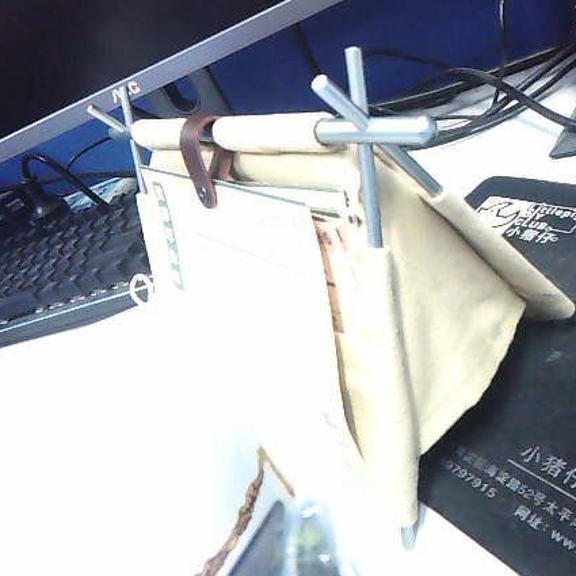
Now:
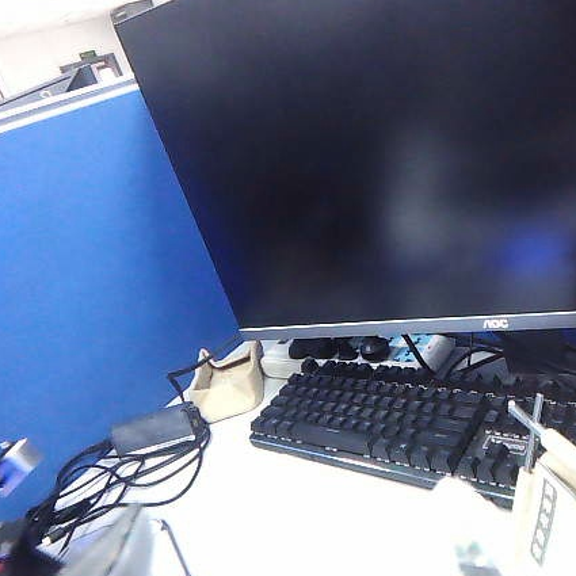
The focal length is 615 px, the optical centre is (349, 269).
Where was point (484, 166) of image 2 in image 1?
out of view
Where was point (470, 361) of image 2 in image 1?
hidden
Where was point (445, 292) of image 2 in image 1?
[50, 70]
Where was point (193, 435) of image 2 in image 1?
out of view
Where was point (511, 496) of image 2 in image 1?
hidden
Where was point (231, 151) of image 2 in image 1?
out of view
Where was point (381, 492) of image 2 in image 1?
[64, 341]
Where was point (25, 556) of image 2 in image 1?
out of view
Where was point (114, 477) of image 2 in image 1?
out of view
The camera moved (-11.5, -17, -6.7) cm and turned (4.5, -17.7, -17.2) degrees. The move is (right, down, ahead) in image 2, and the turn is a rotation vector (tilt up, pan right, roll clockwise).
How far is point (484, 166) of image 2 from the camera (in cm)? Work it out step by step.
Match in image 1: out of view, so can't triangulate
Estimated depth ≈ 51.3 cm
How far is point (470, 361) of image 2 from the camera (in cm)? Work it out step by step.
Match in image 1: hidden, so can't triangulate
Estimated depth ≈ 77.1 cm
